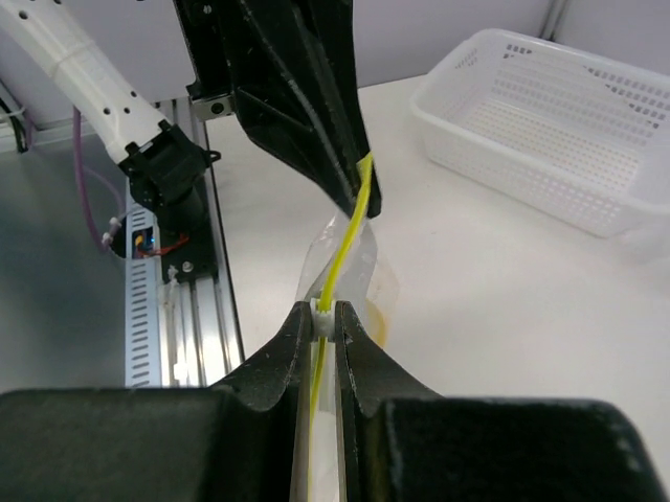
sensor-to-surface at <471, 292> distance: 50 cm
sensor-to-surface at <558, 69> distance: 62 cm
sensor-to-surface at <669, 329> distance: 46 cm
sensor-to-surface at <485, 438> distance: 3 cm
